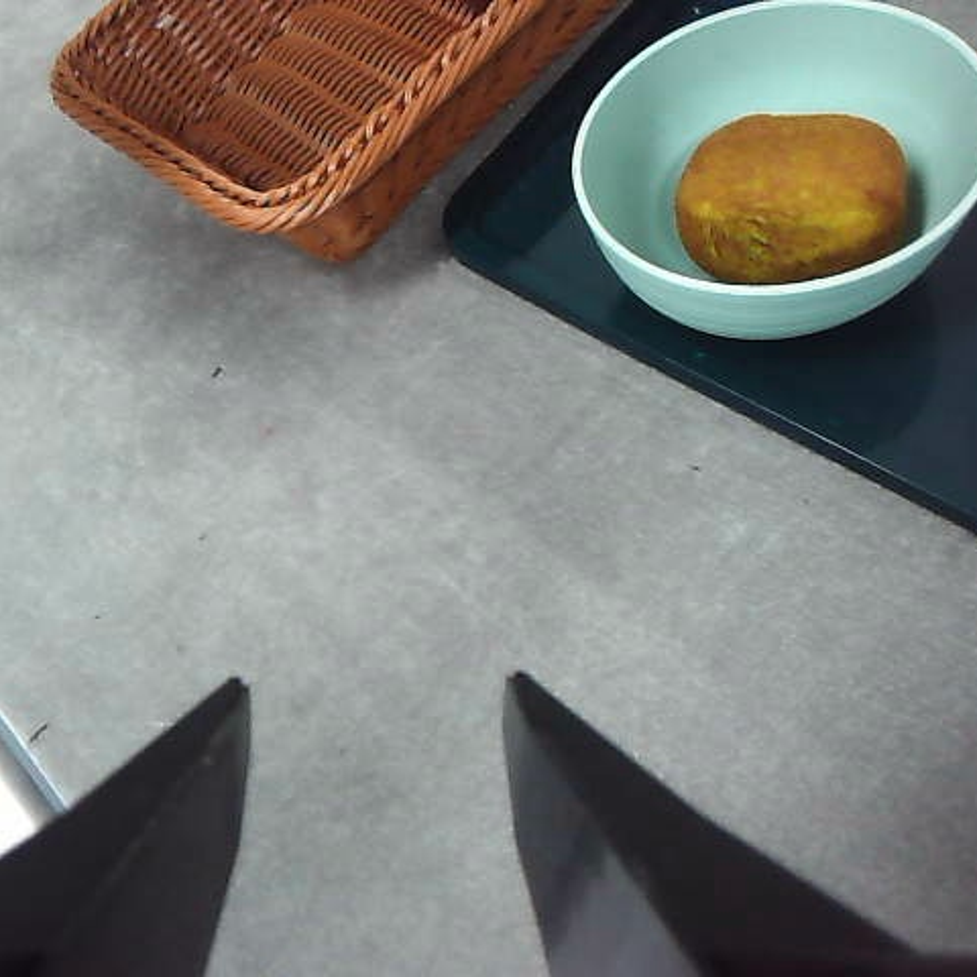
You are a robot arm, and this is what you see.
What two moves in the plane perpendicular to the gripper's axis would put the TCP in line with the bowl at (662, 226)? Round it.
10 centimeters to the right and 4 centimeters up

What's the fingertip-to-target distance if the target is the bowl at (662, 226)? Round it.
26 centimeters

